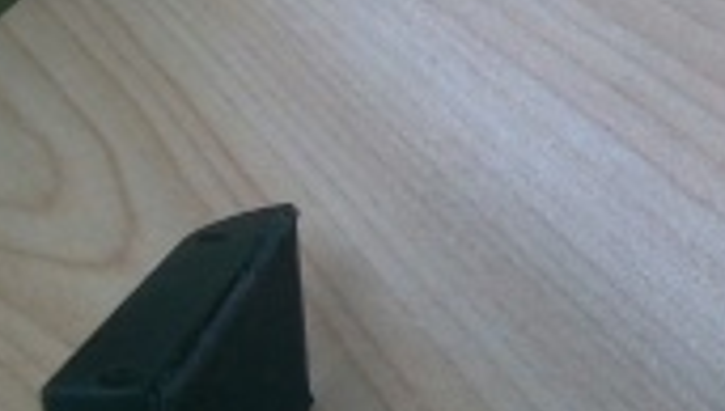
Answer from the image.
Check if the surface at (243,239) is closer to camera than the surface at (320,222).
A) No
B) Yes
B
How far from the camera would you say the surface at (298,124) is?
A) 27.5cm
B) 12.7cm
B
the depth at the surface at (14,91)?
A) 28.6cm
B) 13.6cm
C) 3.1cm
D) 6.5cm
B
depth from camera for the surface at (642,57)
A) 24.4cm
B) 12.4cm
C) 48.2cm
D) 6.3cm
B
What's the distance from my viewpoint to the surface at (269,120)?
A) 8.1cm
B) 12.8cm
B
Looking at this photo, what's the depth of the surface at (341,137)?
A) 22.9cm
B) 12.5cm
B
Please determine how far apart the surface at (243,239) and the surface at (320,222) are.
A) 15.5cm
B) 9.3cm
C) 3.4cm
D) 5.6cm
C
